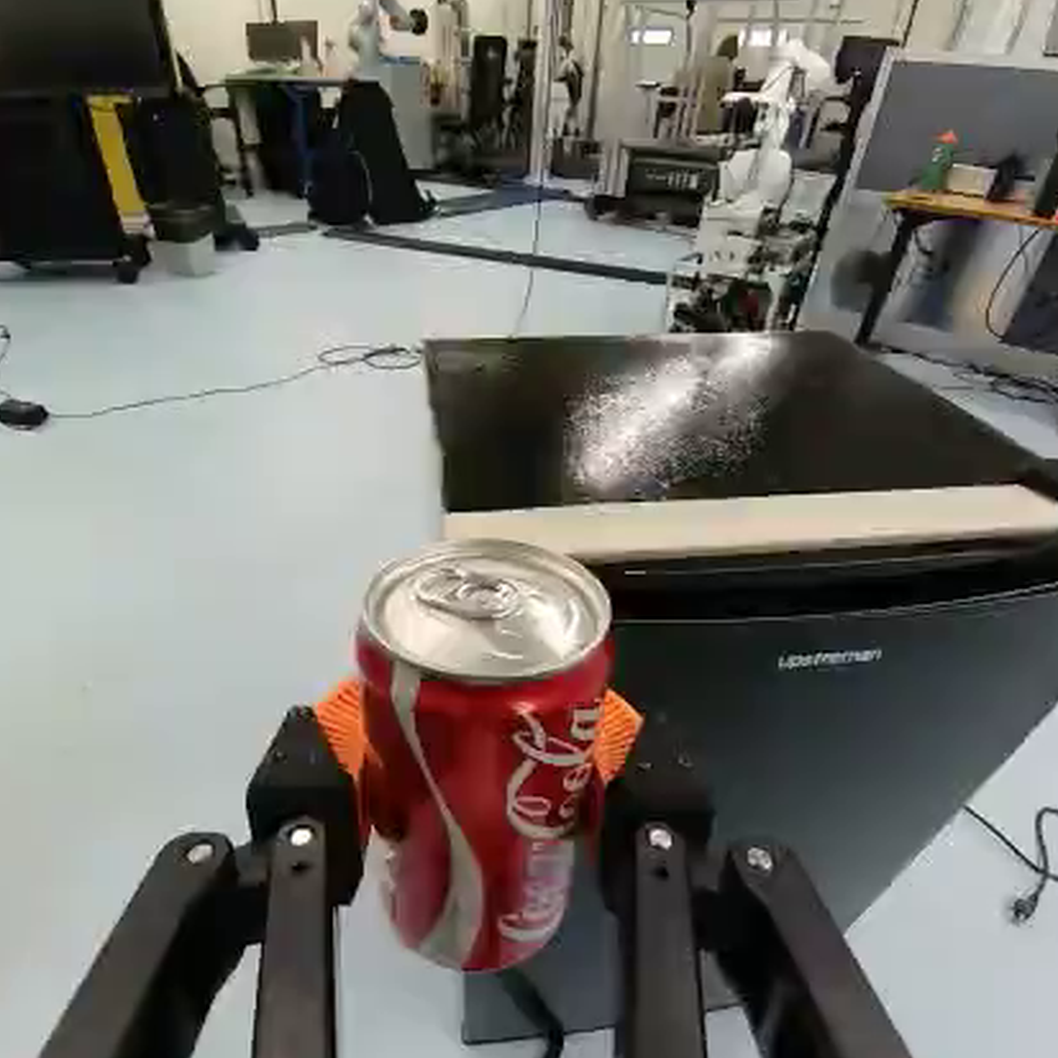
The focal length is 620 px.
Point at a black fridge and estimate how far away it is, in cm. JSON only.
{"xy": [851, 675], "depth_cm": 40.1}
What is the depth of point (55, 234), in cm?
352.5
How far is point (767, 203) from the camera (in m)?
2.513
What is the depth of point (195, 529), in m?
1.704
